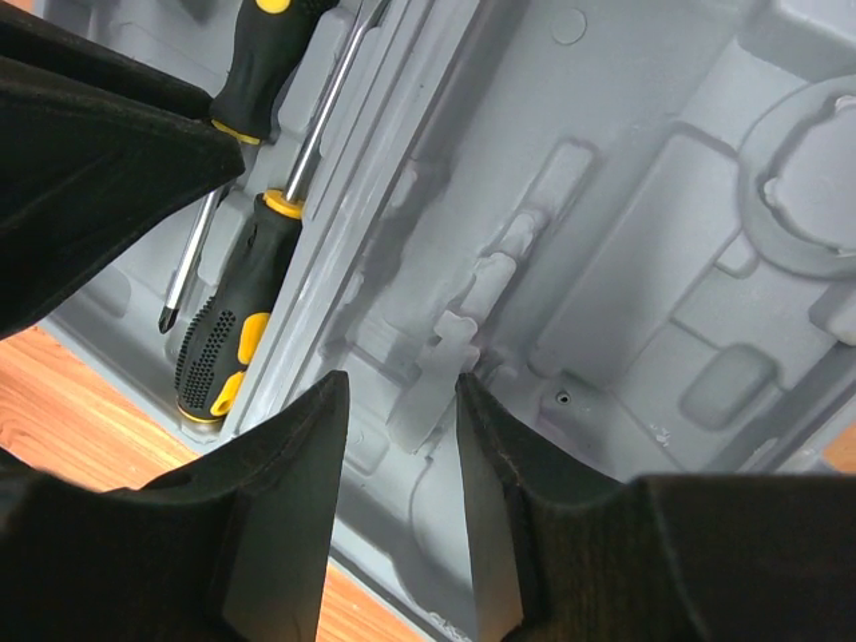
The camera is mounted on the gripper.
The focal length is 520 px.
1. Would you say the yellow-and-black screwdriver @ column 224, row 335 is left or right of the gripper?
Left.
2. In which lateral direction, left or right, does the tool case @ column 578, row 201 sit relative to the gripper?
Right.
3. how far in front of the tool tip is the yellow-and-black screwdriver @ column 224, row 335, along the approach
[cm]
Roughly 1.9 cm.
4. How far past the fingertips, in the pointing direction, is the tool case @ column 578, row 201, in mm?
Roughly 27 mm.
